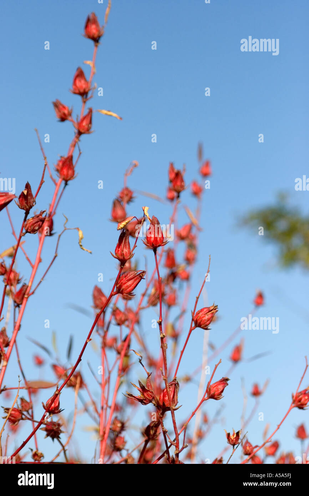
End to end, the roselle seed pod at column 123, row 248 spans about 0.043 metres.
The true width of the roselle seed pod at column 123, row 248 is 0.025 metres.
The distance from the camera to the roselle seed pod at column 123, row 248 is 0.839 metres.
